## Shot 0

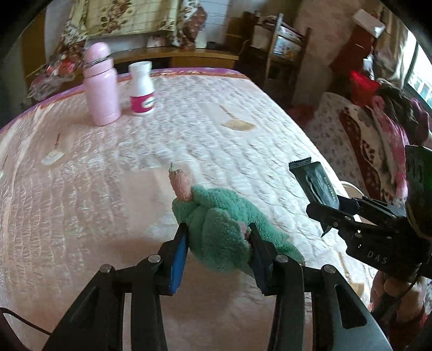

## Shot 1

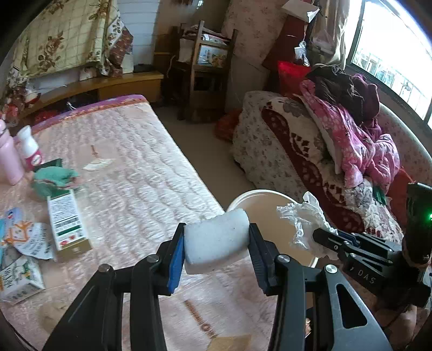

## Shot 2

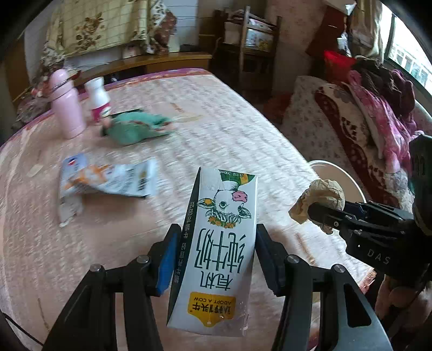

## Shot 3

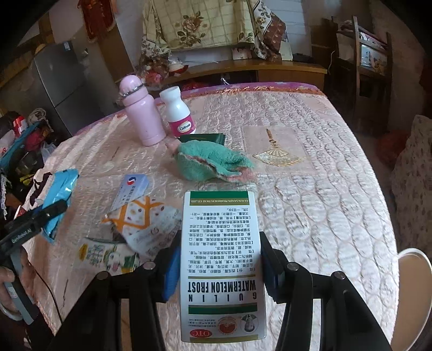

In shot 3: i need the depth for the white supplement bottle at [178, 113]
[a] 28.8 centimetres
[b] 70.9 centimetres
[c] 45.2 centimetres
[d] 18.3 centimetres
[a] 28.8 centimetres
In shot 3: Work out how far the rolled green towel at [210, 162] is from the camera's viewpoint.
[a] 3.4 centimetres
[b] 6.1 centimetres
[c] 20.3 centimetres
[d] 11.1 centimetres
[c] 20.3 centimetres
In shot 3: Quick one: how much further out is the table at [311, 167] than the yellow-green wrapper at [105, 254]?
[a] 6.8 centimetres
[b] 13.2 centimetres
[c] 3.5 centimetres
[a] 6.8 centimetres
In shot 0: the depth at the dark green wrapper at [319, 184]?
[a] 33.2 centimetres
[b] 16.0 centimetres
[b] 16.0 centimetres
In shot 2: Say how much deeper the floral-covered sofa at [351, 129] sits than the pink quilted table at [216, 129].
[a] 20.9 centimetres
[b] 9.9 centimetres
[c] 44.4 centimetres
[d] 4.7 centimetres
[a] 20.9 centimetres
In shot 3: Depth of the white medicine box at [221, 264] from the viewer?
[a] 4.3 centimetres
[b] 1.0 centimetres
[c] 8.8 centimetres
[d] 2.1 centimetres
[c] 8.8 centimetres
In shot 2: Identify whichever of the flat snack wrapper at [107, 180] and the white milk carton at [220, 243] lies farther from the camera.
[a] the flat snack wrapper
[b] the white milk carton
[a] the flat snack wrapper
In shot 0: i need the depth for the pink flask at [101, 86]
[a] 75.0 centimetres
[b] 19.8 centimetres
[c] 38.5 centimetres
[b] 19.8 centimetres
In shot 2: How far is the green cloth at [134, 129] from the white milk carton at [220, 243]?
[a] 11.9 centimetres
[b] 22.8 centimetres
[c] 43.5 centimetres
[b] 22.8 centimetres
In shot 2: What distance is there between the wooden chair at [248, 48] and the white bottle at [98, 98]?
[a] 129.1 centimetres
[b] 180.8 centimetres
[a] 129.1 centimetres
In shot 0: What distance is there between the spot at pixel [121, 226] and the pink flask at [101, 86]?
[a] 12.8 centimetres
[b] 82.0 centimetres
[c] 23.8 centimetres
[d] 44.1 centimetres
[c] 23.8 centimetres
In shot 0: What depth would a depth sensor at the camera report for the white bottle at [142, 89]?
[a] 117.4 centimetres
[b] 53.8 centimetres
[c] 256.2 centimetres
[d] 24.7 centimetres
[d] 24.7 centimetres
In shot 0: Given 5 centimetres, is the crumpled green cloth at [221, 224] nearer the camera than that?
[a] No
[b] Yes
[a] No
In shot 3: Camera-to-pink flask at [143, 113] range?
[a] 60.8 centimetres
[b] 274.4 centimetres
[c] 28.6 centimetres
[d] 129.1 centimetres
[c] 28.6 centimetres
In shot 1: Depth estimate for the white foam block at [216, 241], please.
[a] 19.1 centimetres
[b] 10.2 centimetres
[b] 10.2 centimetres
